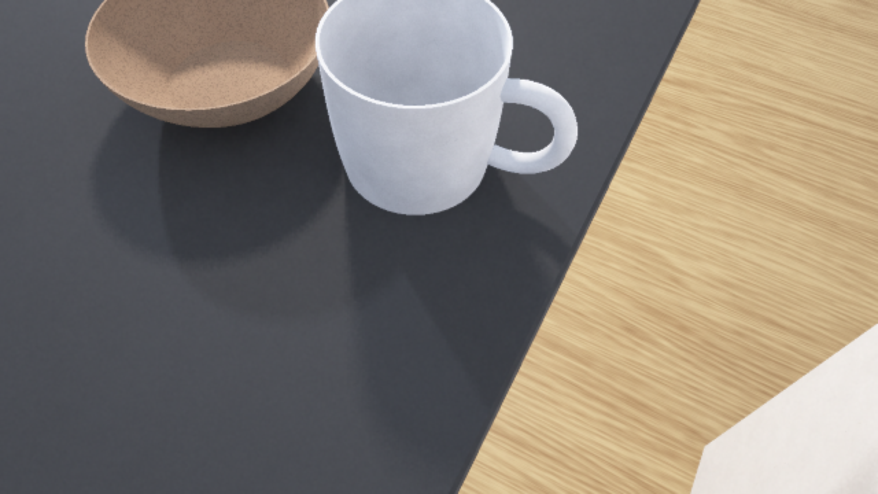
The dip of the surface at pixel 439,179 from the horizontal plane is 86 deg.
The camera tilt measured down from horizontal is 58 deg.
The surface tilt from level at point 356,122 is 89 deg.
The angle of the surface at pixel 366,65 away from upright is 3 deg.
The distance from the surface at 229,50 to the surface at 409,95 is 11 centimetres.
